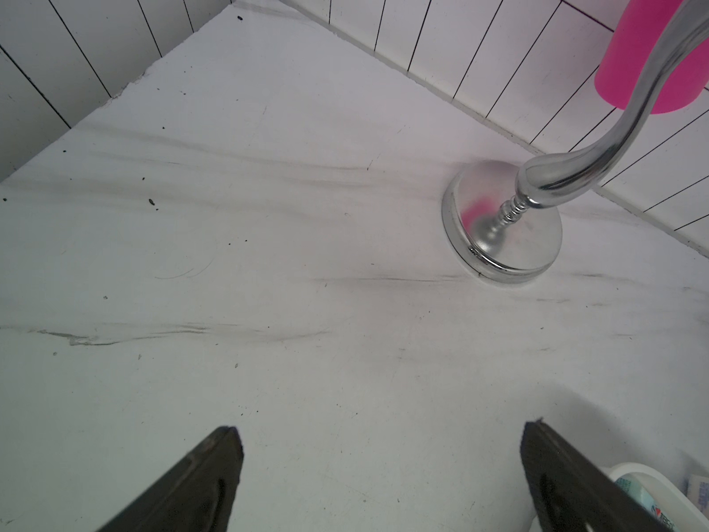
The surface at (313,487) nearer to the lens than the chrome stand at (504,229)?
Yes.
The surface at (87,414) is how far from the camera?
Roughly 22 centimetres from the viewpoint.
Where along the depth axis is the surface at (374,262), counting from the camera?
About 31 centimetres from the camera.
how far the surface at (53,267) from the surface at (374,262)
About 27 centimetres apart.
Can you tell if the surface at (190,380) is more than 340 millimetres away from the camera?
No.
